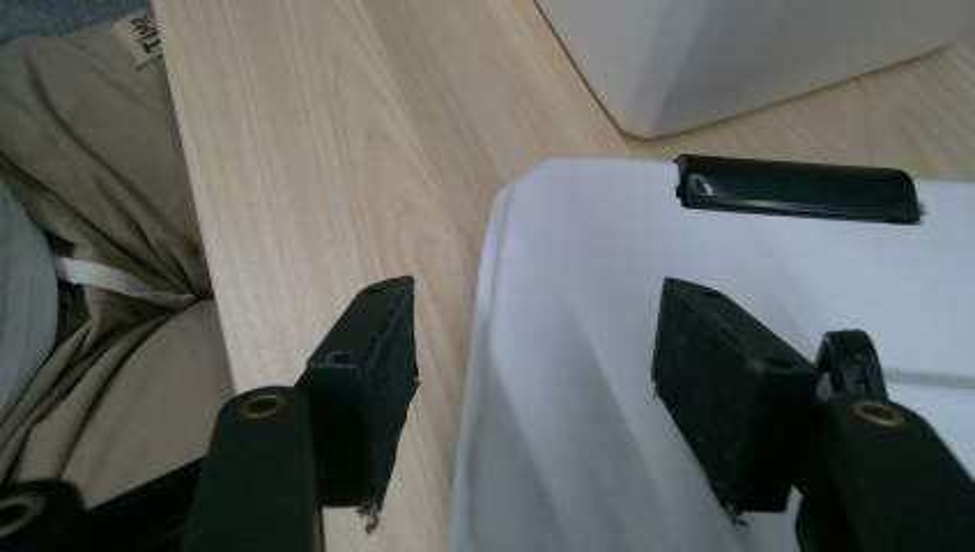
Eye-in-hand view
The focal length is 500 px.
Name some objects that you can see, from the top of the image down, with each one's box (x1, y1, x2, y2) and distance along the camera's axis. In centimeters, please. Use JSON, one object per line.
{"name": "white plastic box", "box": [538, 0, 975, 138], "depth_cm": 15.9}
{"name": "white plastic box", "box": [448, 159, 975, 552], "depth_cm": 12.6}

